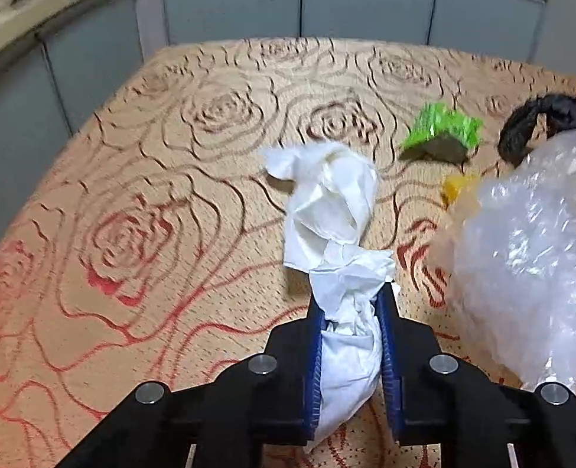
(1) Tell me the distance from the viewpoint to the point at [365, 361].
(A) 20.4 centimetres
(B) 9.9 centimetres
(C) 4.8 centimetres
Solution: B
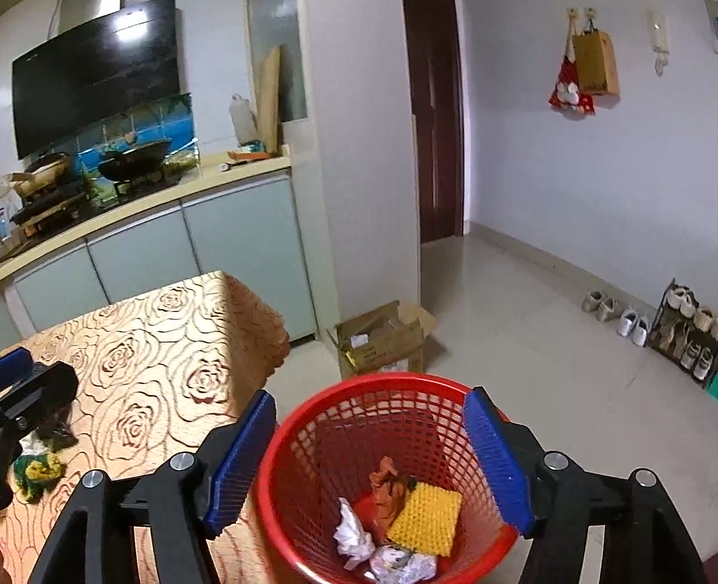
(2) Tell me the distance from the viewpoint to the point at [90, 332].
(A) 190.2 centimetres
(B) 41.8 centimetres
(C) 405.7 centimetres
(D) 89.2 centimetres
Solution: B
